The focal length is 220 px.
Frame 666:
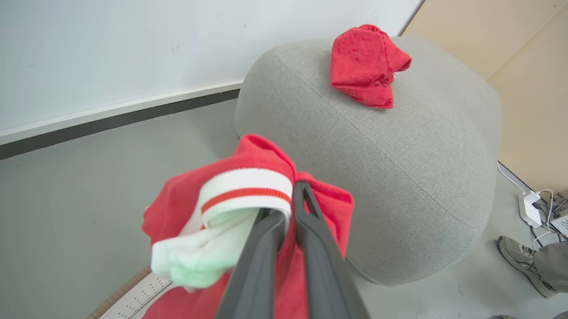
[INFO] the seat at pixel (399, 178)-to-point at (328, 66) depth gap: 7.8cm
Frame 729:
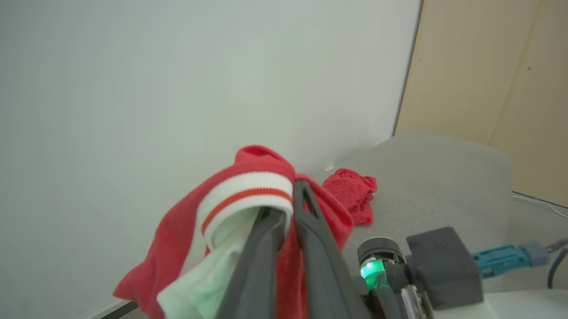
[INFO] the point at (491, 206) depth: 61.2cm
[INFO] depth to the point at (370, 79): 121.1cm
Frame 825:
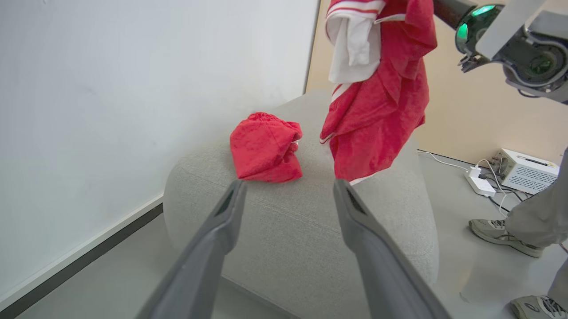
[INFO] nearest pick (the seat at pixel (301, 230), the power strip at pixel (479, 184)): The seat
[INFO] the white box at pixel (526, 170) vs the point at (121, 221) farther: The white box at pixel (526, 170)
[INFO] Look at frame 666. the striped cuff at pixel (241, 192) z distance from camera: 9.1cm
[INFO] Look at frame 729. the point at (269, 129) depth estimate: 82.8cm
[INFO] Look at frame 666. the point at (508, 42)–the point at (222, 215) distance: 161.6cm
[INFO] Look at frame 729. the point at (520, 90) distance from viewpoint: 103.3cm
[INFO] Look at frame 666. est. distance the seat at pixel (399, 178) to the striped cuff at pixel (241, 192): 33.0cm
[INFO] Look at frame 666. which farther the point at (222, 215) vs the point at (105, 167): The point at (105, 167)
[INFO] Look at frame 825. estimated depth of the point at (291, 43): 123.8cm
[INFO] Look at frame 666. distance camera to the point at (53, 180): 44.1cm
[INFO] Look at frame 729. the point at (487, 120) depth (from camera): 118.9cm
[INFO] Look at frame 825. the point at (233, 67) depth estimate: 86.0cm
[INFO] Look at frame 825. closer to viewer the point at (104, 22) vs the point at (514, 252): The point at (104, 22)
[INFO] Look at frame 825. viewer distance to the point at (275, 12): 99.1cm
